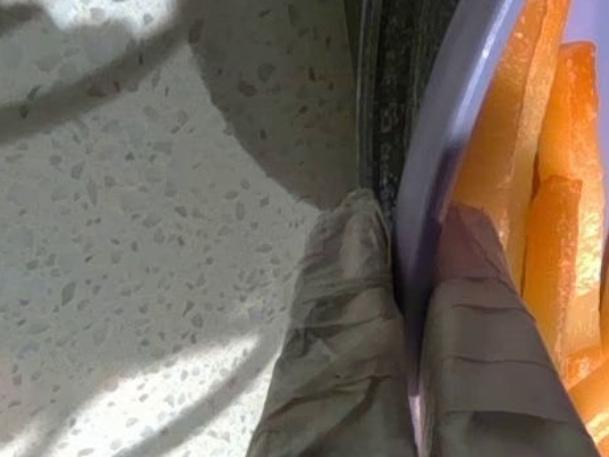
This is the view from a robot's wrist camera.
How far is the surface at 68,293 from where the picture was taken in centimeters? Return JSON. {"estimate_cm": 16.2}
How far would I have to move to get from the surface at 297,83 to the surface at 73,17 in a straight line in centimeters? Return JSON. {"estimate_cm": 5.1}
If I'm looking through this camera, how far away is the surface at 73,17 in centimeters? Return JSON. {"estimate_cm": 13.9}
